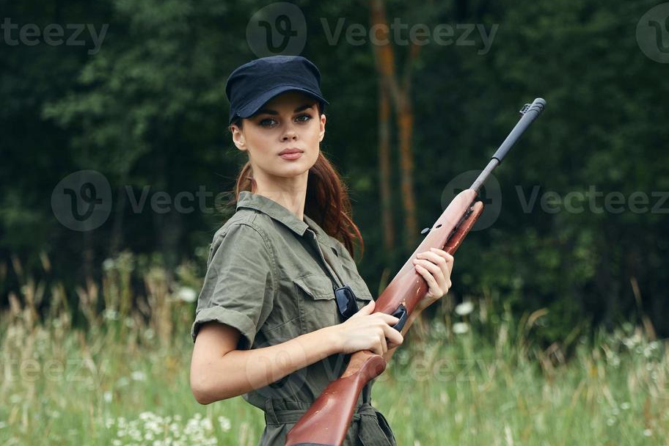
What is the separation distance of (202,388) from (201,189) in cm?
1158

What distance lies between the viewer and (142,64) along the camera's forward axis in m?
11.6

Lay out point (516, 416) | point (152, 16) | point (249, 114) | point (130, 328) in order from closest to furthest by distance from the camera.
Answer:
point (249, 114), point (516, 416), point (130, 328), point (152, 16)

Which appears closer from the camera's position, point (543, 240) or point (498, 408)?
point (498, 408)

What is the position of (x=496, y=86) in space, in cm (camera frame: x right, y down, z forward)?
(244, -205, 1439)

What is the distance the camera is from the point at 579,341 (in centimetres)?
1139

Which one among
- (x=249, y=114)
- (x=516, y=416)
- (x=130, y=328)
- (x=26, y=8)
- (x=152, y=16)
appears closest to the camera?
(x=249, y=114)

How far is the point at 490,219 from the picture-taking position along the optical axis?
44.5ft

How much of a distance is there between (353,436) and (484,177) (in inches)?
29.5

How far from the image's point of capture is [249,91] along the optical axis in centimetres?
223

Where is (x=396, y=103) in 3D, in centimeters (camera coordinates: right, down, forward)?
(88, -171, 1366)

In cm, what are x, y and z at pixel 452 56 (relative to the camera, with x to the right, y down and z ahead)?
(184, -259, 1494)

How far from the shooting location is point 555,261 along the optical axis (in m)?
12.4

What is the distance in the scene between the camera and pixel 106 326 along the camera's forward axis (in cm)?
717

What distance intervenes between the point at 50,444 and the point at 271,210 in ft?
8.85

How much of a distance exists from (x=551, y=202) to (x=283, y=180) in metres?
10.8

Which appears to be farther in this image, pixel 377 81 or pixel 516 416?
pixel 377 81

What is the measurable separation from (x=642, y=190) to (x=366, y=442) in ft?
36.3

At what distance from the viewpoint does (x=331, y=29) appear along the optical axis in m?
13.9

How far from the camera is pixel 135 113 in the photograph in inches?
462

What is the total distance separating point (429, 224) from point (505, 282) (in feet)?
6.15

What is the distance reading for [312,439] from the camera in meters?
1.95

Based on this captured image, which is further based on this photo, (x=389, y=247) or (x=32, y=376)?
(x=389, y=247)
